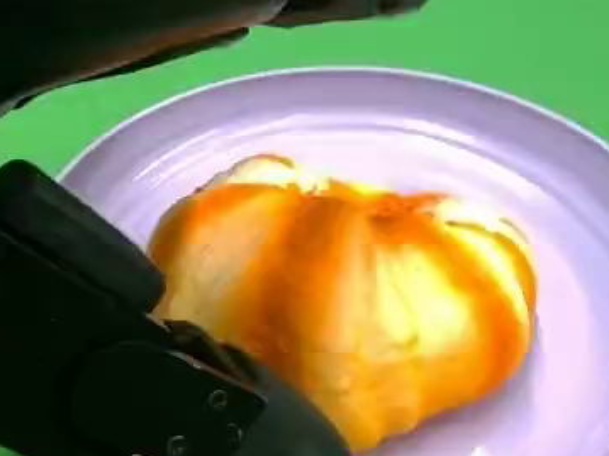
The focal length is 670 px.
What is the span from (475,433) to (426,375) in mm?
30

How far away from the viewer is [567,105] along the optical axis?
321 mm

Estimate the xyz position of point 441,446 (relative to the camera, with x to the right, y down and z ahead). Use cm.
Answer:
(3.4, 5.5, 17.0)

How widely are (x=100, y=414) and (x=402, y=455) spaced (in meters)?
0.095

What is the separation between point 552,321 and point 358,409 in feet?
0.274

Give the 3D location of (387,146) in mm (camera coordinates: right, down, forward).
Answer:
(34, -34, 276)

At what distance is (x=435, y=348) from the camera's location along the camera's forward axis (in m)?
0.156

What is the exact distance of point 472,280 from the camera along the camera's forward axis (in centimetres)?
16.5

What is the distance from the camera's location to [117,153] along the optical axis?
0.238m

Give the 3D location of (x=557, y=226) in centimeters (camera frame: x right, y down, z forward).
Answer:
(9.0, -0.1, 23.8)

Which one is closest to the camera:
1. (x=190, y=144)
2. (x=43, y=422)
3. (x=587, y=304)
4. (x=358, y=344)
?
(x=43, y=422)

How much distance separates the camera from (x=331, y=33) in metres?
0.384

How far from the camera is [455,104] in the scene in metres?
0.283

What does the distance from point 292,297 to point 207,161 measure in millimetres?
124

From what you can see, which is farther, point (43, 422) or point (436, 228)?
point (436, 228)

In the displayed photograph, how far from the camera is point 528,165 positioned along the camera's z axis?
26.2 cm

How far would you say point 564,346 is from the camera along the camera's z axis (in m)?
0.196

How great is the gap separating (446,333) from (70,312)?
9.5 cm

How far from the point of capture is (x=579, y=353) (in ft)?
0.639

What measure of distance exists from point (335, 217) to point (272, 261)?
19 millimetres

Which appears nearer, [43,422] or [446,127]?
[43,422]

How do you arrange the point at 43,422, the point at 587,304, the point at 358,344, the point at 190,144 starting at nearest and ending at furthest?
the point at 43,422 → the point at 358,344 → the point at 587,304 → the point at 190,144

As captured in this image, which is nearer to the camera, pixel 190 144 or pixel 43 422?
pixel 43 422
